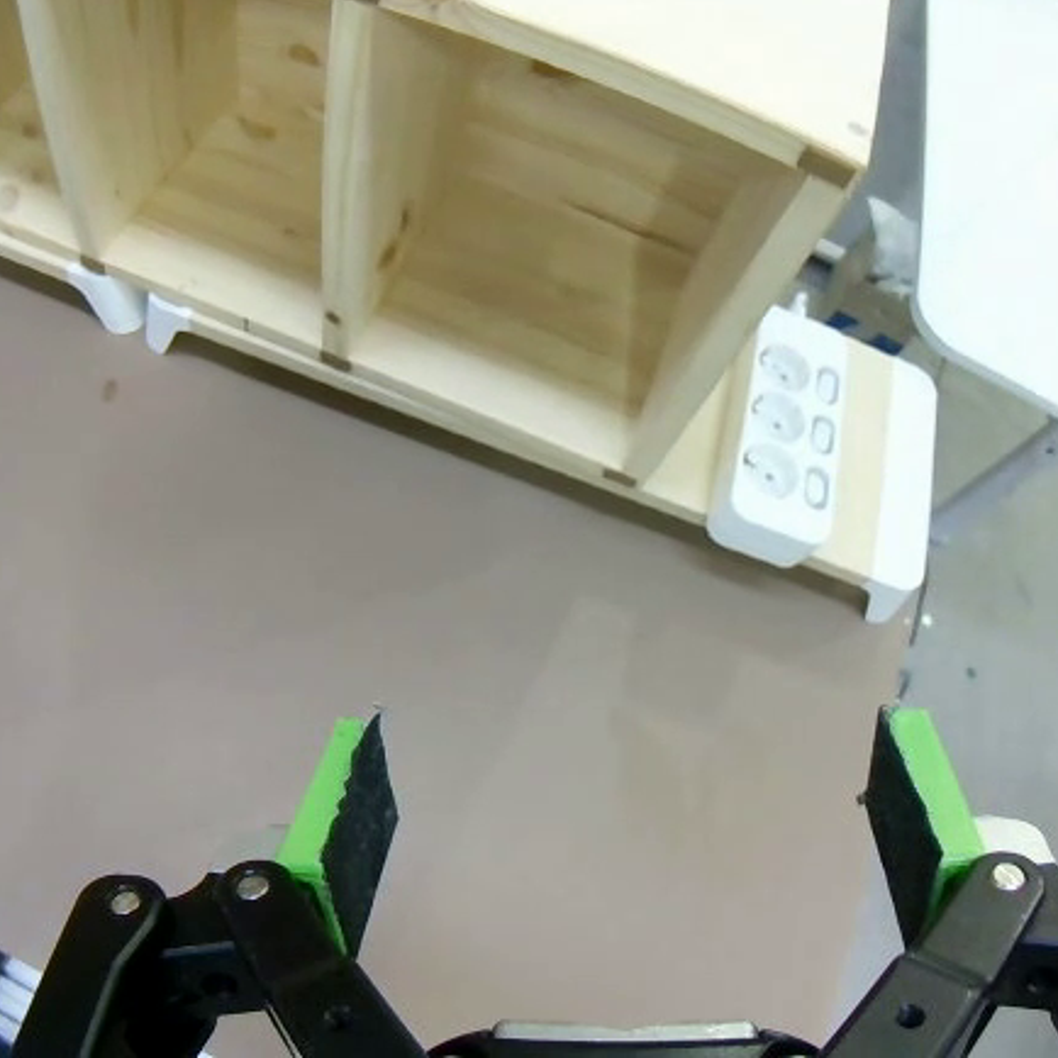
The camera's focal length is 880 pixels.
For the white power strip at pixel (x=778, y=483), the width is 8 cm.
